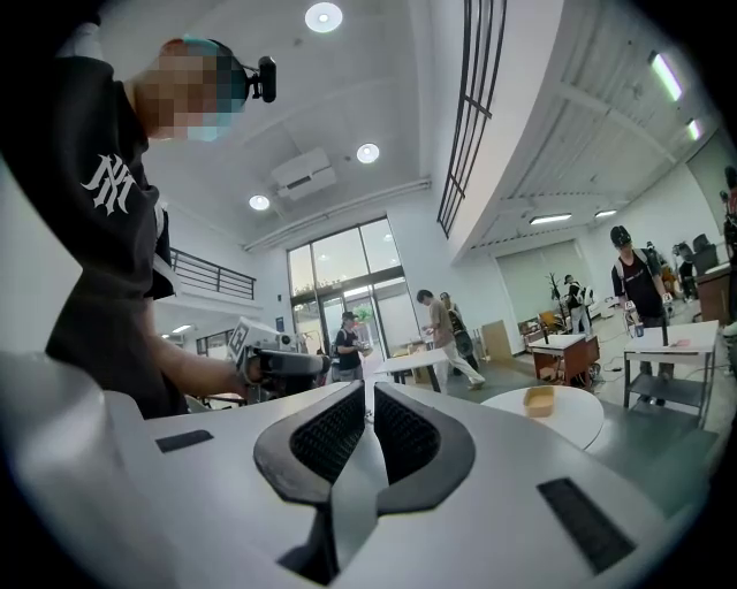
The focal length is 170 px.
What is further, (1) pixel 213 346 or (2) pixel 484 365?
(1) pixel 213 346

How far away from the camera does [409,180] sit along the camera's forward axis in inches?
185.28

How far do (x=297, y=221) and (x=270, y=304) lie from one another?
273.1 cm

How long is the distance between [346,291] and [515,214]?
4444 mm

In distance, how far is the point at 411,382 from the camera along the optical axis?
10.935ft

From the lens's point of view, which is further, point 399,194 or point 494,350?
point 399,194

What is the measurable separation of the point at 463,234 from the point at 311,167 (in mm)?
3973

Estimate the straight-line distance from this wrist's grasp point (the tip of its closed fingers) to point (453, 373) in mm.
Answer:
3628

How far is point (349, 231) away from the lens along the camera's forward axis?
5.300m

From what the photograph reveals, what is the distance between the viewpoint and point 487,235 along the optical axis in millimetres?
3471

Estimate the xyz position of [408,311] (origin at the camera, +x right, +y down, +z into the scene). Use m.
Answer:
(1.009, 0.331, 4.524)

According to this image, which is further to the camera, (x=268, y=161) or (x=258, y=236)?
(x=258, y=236)

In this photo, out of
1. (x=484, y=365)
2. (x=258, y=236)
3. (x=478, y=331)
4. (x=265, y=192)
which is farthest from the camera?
(x=258, y=236)

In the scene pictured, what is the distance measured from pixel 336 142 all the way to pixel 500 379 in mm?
5972

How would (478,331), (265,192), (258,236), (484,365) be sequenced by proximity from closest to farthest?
1. (484,365)
2. (478,331)
3. (265,192)
4. (258,236)

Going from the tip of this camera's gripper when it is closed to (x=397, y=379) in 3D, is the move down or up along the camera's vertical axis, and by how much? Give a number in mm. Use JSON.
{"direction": "down", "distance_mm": 736}

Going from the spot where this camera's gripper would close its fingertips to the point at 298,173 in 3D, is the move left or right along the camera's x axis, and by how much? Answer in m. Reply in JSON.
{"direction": "left", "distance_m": 1.836}

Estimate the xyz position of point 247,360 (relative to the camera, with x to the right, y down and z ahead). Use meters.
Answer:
(-0.197, 0.099, 0.237)

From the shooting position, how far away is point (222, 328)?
465.5 cm

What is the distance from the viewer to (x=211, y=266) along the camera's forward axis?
3.833 metres

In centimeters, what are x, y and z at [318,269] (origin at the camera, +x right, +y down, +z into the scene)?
(-159.7, -89.9, 524.8)

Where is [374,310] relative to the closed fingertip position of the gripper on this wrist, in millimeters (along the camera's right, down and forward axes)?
(139, 254, 4568)

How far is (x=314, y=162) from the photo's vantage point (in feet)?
11.906

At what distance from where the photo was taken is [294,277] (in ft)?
17.625

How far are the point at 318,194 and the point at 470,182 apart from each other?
429.8cm

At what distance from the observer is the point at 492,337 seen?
3599 millimetres

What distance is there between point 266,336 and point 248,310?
18.370 ft
